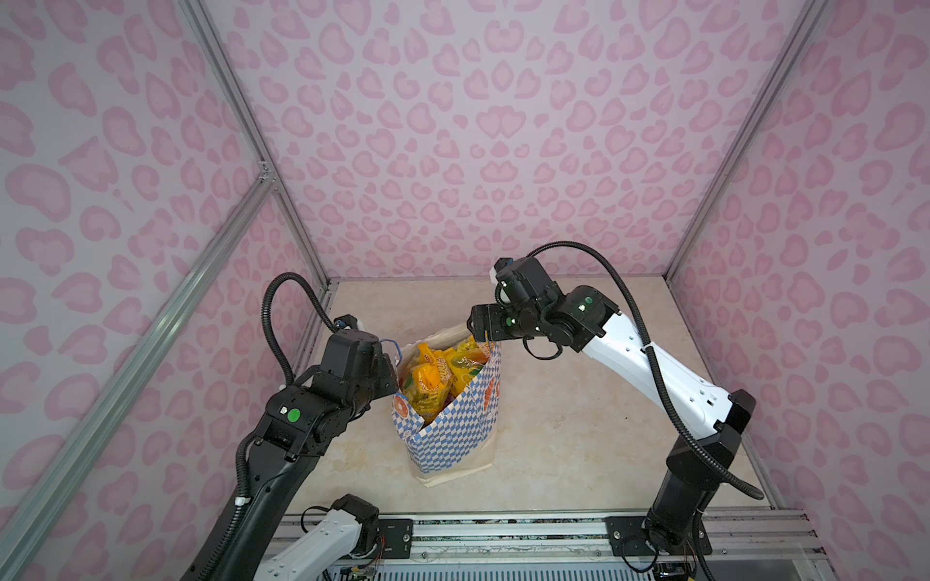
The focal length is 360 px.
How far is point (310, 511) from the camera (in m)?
0.73
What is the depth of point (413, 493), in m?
0.81
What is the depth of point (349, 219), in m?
1.08
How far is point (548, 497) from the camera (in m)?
0.81
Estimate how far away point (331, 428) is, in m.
0.44
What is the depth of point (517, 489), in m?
0.81
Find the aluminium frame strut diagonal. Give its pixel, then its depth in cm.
(216, 242), 75.0 cm
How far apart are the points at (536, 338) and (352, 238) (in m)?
0.65
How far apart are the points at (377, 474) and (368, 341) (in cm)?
48.9
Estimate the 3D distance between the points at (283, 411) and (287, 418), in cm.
1.1
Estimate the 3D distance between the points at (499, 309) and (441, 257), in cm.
61.2
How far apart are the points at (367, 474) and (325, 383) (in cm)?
46.4
